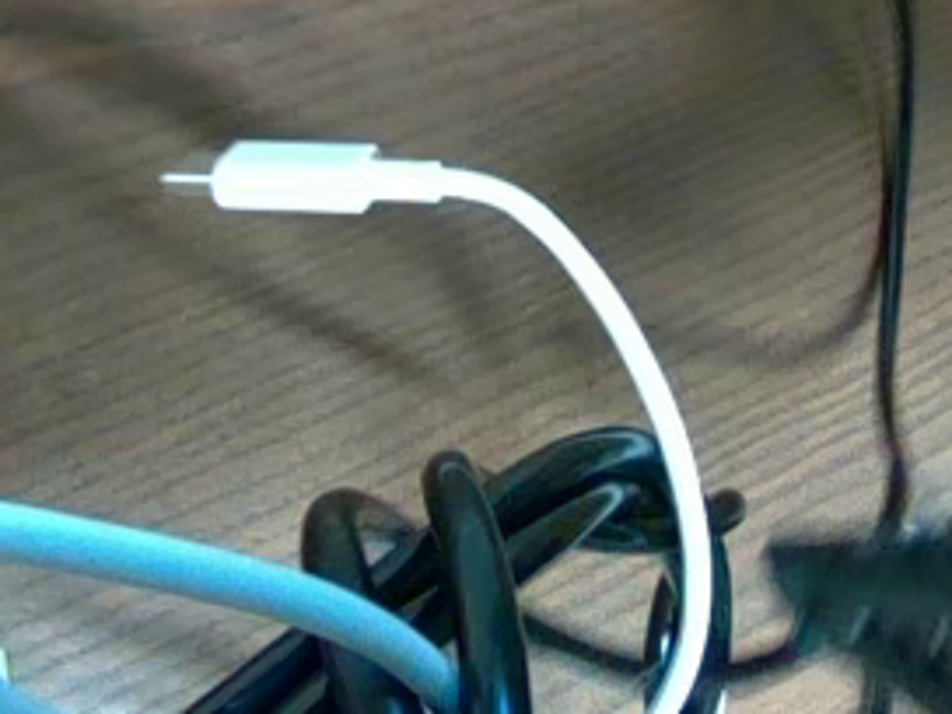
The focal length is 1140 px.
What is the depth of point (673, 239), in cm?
25.6
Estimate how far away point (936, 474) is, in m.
0.281
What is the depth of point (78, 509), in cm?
20.1
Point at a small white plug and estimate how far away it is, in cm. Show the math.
Position in the image: (337, 180)
Endpoints: (166, 176), (442, 176)
Span in pixels = 442 − 166 = 276 px
Real span ≈ 5.5 cm
Depth = focal length × real span ÷ span in pixels = 1140 × 5.5 ÷ 276 = 22.7 cm
